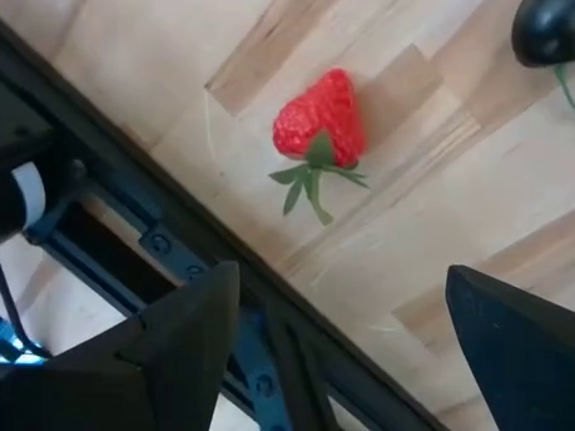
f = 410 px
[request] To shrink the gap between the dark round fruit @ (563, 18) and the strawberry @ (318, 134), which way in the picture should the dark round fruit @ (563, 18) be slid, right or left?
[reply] left
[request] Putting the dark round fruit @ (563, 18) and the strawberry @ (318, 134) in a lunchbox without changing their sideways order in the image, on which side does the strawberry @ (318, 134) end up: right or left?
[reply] left
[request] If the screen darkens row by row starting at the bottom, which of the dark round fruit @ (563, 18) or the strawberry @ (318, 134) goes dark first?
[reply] the strawberry
